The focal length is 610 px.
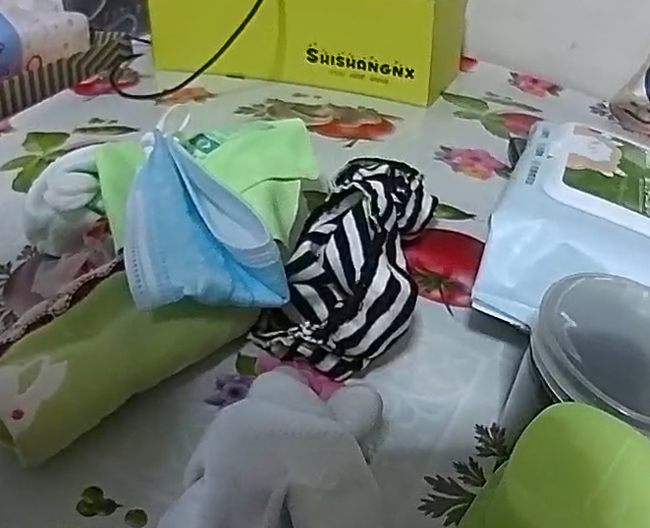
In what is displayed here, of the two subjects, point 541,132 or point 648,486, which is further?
point 541,132

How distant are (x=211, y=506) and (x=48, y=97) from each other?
0.50 metres

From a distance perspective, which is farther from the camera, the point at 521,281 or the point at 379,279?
the point at 521,281

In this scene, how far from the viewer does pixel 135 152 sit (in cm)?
26.6

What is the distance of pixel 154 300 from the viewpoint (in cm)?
18.5

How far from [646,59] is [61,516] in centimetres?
62.9

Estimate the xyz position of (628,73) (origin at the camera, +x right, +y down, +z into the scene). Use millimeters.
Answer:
(314, -214, 551)

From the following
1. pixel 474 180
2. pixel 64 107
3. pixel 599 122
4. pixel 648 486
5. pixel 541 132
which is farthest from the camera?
pixel 599 122

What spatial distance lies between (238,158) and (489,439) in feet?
0.53

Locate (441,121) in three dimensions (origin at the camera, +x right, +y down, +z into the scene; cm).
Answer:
(9.4, -11.7, 47.1)

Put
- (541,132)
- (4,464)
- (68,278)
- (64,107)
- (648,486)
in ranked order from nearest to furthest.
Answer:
1. (648,486)
2. (4,464)
3. (68,278)
4. (541,132)
5. (64,107)

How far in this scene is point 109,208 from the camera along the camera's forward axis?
0.802ft

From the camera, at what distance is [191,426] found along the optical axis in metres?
0.20

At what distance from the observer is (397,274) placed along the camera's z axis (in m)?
0.21

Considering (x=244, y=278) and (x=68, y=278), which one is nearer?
(x=244, y=278)

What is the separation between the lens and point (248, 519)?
0.437ft

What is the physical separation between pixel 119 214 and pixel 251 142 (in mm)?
73

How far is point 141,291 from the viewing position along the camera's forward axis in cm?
18.5

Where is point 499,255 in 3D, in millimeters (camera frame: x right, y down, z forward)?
(68, -6, 233)

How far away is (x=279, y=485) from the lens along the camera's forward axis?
5.40 inches

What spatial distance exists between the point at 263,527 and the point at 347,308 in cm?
8.4

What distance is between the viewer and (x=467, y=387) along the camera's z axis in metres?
0.23

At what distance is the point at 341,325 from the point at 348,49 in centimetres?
36.2
